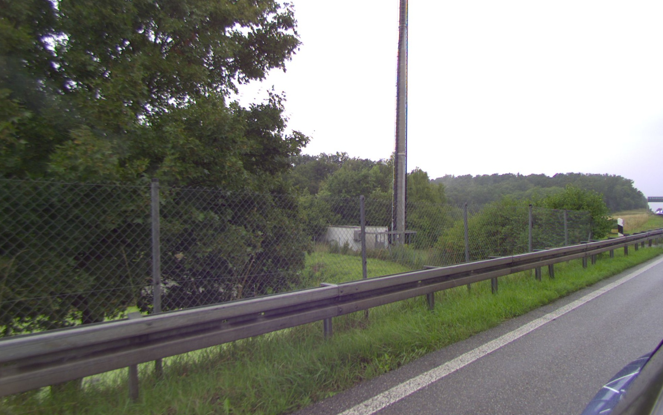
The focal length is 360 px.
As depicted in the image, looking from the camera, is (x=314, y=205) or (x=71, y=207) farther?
(x=314, y=205)

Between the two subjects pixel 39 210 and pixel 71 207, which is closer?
pixel 71 207

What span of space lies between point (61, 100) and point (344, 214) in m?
49.3

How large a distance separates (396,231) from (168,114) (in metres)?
39.8

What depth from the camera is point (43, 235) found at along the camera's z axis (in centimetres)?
420

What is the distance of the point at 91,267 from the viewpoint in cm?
392

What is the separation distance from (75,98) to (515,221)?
15.9m

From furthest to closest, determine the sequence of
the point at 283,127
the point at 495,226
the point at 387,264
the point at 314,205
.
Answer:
the point at 314,205, the point at 387,264, the point at 495,226, the point at 283,127

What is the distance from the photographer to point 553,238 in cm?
1373

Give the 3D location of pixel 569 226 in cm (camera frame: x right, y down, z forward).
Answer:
(870, 66, 1338)

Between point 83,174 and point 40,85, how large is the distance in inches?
68.3

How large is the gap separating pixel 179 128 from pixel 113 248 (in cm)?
157

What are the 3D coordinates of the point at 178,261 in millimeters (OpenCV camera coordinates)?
(-1845, 626, 4324)

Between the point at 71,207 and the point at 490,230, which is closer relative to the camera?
the point at 71,207

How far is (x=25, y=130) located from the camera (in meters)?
3.65

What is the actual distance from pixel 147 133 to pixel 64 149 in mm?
1485

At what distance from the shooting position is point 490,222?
17.7 metres

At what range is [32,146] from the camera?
3706mm

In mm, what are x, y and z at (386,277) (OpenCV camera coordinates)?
(3881, 4662, 25235)

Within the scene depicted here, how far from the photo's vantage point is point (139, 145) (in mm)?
4097

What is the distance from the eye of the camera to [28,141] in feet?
12.1

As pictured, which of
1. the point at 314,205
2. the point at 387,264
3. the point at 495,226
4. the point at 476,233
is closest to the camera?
the point at 495,226

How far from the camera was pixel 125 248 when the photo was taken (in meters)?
4.08
